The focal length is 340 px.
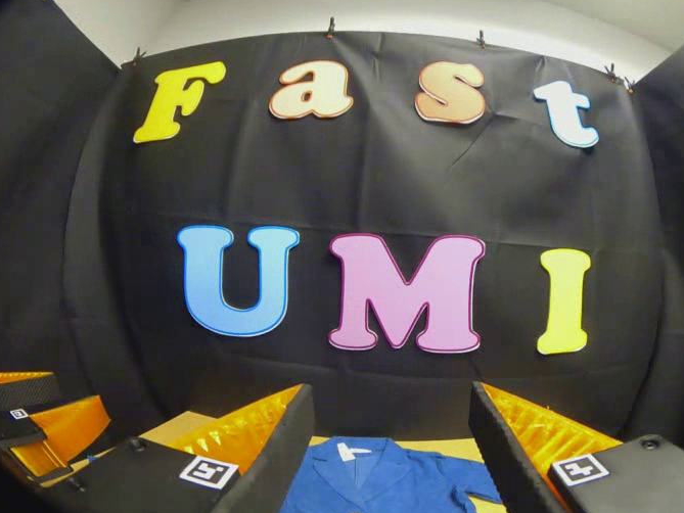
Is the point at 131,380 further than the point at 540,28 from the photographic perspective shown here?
No

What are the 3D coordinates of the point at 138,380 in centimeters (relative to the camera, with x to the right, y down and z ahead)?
(-61.4, 41.0, 76.1)

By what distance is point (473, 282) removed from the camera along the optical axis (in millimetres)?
719

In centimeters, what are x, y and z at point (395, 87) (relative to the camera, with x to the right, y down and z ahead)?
(13.4, -54.1, 80.2)

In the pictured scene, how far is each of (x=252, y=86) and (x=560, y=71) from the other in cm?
105.1

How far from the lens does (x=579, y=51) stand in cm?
81.4

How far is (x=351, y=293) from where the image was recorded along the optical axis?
29.44 inches

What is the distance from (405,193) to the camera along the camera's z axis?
755 millimetres

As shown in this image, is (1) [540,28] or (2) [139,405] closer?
(2) [139,405]

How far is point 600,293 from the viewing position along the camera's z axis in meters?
0.677

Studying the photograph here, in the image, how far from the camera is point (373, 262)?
0.747 metres

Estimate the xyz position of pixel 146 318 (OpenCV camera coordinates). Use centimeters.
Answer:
(-54.8, 19.4, 77.8)

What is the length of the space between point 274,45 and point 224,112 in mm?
333

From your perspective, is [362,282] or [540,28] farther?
[540,28]

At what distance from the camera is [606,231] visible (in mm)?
698

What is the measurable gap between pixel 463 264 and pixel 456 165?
0.286 meters

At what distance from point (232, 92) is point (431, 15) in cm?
80.0

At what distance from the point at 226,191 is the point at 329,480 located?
0.804 metres

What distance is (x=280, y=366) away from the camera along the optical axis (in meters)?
0.765

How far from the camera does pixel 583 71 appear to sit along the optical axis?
0.781m

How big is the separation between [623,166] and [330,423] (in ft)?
4.071
